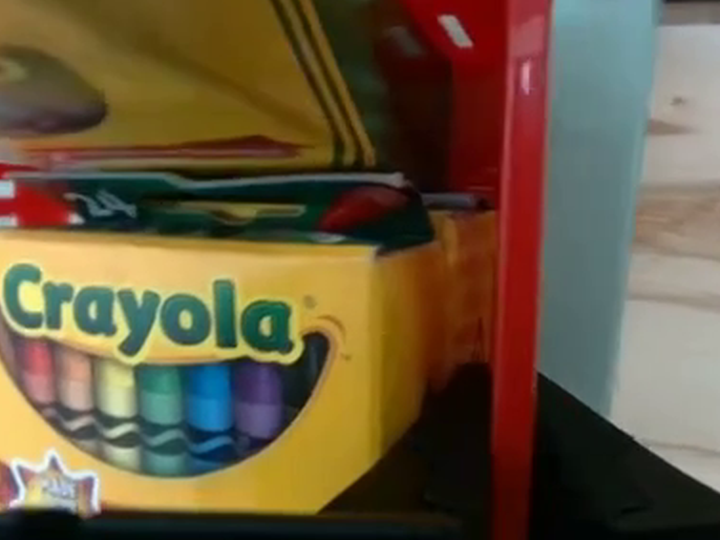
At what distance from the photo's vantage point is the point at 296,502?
9.5 cm

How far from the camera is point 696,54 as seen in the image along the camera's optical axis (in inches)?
8.83

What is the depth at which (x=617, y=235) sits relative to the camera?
122mm

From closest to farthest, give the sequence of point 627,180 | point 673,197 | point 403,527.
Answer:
point 403,527 < point 627,180 < point 673,197

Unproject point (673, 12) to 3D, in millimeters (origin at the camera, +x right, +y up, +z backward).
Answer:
(119, 98, -225)

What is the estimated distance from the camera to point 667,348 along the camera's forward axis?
9.55 inches

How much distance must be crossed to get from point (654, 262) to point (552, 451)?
19.7 cm

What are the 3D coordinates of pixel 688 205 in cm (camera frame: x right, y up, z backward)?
(13.0, 2.6, -23.3)

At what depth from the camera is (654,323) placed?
0.799ft

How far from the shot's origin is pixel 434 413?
0.267 feet

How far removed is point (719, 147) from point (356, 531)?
0.799 ft

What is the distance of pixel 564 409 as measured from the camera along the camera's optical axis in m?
0.081

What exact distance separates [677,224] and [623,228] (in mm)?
135

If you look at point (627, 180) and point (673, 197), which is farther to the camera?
point (673, 197)

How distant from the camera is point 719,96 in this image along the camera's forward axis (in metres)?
0.223

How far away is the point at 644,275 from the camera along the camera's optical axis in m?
0.243

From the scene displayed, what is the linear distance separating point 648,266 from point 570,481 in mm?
202

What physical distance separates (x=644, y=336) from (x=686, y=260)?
3.6 centimetres

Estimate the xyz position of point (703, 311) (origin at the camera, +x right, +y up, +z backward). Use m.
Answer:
(0.138, -0.017, -0.235)

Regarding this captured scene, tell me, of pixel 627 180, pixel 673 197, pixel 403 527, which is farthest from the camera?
pixel 673 197

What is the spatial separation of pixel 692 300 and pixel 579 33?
0.520 feet
